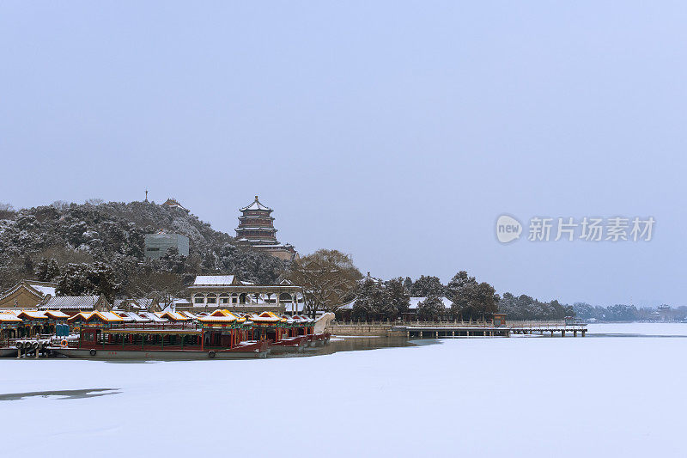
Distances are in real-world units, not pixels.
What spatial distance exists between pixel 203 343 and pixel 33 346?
10147mm

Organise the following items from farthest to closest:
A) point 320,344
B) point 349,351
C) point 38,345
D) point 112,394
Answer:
1. point 320,344
2. point 349,351
3. point 38,345
4. point 112,394

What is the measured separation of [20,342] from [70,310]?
15412 mm

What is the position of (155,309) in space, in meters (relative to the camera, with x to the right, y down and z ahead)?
(-20.55, 8.80, 72.81)

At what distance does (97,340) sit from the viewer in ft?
138

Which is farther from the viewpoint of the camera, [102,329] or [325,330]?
[325,330]

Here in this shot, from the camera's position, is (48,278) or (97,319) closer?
(97,319)

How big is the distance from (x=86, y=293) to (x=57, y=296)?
318 cm

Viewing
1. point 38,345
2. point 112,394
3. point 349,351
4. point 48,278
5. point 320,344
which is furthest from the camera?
point 48,278

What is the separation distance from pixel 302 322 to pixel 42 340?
73.7 feet

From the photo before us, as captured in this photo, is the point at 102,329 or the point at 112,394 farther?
the point at 102,329

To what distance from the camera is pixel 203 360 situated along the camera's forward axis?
38.2 metres

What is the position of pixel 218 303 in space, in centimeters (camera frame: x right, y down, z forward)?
(-1471, 879, 7862)

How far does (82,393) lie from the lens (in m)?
22.2

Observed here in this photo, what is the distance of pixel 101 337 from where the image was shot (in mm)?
42438

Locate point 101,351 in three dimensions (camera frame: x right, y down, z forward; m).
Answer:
(-14.65, 7.39, 40.47)

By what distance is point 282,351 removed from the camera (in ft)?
157

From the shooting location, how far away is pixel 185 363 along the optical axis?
35625 mm

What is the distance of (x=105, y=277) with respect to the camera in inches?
2554

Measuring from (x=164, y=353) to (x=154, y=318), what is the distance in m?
15.7

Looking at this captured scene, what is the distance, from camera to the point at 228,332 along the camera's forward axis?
41.3m

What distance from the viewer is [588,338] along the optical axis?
259 feet

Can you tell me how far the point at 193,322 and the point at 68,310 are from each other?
1222 centimetres
